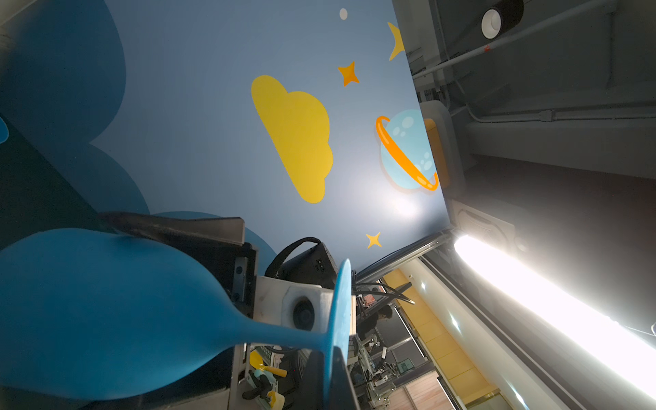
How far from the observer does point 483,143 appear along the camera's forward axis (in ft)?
8.010

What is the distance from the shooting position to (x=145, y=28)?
1.749 ft

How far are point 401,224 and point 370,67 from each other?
0.470 m

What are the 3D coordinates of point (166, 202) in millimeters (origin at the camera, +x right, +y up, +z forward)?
(-460, 71, 679)

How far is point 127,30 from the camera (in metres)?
0.530

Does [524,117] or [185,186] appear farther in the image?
[524,117]

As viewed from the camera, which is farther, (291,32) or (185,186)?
(185,186)

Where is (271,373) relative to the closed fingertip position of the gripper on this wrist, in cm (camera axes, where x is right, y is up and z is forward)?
(-21.0, -50.1, 84.5)

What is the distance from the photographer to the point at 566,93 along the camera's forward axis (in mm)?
1945

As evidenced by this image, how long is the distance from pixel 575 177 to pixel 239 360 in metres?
2.800

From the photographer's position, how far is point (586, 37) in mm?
1692

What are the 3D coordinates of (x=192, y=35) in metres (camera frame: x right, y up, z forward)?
(-0.309, 0.429, 0.549)

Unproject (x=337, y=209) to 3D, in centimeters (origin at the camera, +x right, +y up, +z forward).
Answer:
(4.9, 5.5, 77.0)

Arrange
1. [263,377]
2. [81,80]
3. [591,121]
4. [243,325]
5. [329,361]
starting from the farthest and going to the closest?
[591,121]
[263,377]
[81,80]
[243,325]
[329,361]

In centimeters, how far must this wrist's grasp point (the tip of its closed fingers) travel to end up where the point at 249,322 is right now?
3.4

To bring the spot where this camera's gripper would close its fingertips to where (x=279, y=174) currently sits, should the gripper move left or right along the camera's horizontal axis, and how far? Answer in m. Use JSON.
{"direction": "left", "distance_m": 0.130}

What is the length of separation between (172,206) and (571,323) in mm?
987

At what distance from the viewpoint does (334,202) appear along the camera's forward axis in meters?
0.758

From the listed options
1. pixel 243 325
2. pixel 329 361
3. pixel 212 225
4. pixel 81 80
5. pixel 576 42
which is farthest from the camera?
pixel 576 42

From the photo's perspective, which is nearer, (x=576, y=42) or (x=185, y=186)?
(x=185, y=186)

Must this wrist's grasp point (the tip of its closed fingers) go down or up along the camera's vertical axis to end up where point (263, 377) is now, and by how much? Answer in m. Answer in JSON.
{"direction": "down", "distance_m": 0.474}

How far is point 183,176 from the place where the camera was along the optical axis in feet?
2.168

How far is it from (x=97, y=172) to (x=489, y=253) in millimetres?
1081

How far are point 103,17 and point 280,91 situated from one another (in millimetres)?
399

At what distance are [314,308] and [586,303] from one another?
22.82 inches

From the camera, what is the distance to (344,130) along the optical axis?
26.79 inches

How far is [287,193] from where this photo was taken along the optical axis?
28.50 inches
